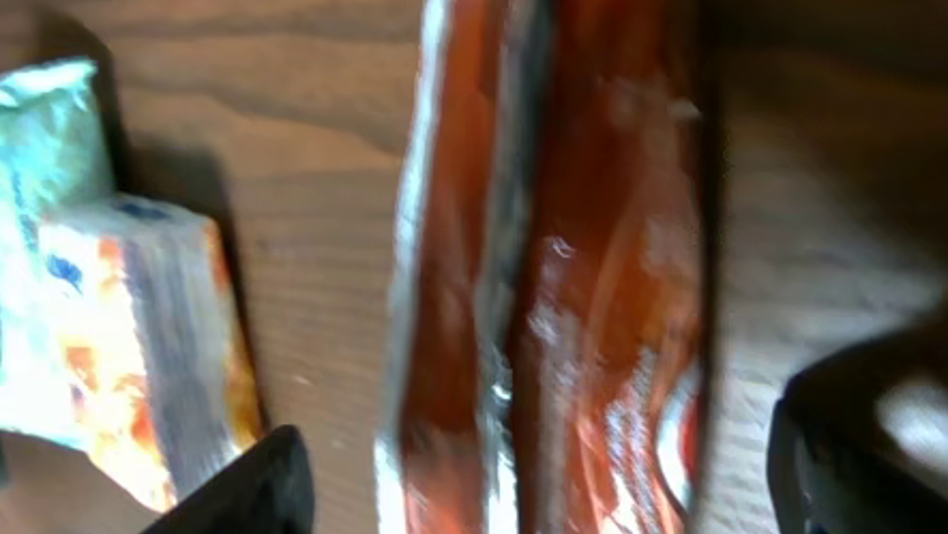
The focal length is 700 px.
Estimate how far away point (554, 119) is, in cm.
7.6
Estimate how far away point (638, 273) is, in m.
0.08
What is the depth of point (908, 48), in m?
0.07
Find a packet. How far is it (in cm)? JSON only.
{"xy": [140, 316], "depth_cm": 15.7}
